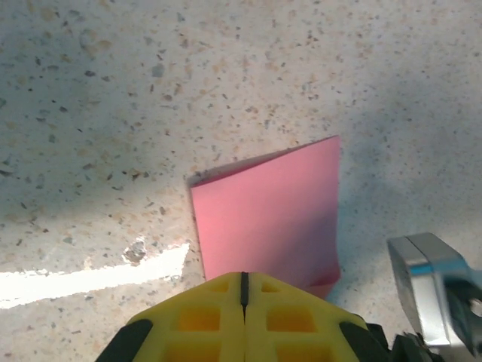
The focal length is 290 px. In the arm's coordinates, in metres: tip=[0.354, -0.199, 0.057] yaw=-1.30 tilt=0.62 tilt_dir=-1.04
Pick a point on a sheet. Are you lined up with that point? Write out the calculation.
Sheet: at (267, 211)
Going straight down, the gripper lands at: (185, 230)
Error right in the picture: about 0.045 m
Error up in the picture: about -0.002 m
Picture right, in the arm's axes = (cos(yaw), sin(yaw)) = (cos(-1.30), sin(-1.30)) = (0.267, -0.964)
Picture up, in the arm's axes = (-sin(yaw), cos(yaw)) = (0.964, 0.267)
Move = error right * picture right + error up * picture up = 0.045 * (0.267, -0.964) + (-0.002) * (0.964, 0.267) = (0.010, -0.044) m
New position = tip + move = (0.354, -0.199) + (0.010, -0.044) = (0.364, -0.243) m
Distance to move = sqrt(0.010^2 + (-0.044)^2) = 0.045 m
Lined up (within 0.02 m)? 0.045 >= 0.02, so no
